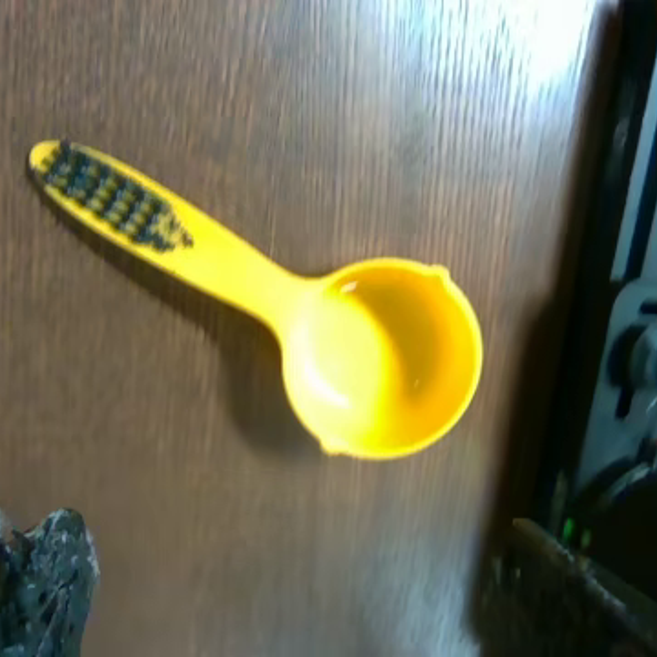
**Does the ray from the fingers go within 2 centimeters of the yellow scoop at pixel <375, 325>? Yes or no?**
no

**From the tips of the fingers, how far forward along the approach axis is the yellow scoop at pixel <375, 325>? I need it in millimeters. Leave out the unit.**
126

